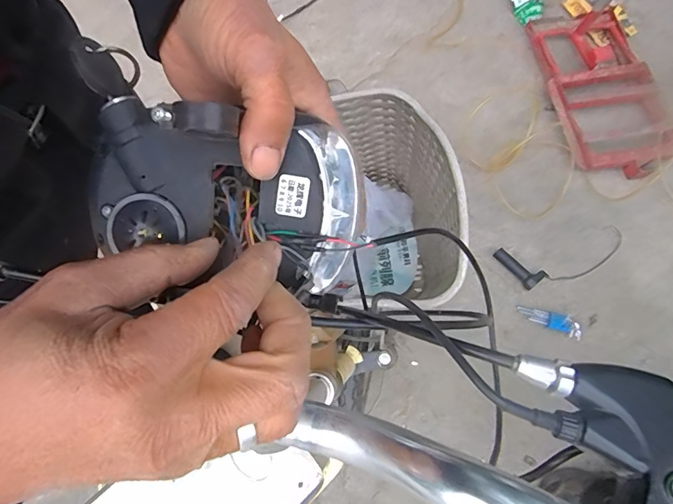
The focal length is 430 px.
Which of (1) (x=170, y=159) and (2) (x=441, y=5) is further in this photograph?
(2) (x=441, y=5)

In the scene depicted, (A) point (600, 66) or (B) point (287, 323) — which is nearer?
(B) point (287, 323)

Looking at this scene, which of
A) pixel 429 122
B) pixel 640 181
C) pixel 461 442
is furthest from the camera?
pixel 640 181

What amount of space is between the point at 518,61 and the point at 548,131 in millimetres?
272

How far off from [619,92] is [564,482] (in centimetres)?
114.1

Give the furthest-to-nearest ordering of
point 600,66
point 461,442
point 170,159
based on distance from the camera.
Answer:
1. point 600,66
2. point 461,442
3. point 170,159

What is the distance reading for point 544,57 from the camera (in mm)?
1456

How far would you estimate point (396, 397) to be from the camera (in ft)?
3.917

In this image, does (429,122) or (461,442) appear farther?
(461,442)

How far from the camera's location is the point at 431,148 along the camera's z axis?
18.61 inches

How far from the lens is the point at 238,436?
0.162 m

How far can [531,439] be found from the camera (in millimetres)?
1177

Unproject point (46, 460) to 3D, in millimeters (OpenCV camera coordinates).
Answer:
(-93, 67, 134)

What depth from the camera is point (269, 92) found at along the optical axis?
0.188 m

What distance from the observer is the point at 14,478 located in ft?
0.453

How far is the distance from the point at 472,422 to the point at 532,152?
83.7cm

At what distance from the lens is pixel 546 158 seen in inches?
54.11

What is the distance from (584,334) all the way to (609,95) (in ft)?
2.494

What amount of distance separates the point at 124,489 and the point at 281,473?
0.272 m

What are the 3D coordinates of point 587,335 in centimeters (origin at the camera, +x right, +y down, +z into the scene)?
(66.4, 22.3, 119.2)

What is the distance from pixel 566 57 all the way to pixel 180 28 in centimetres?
161.0

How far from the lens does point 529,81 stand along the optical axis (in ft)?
4.675

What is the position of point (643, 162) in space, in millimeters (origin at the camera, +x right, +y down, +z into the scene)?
(880, -257, 1298)
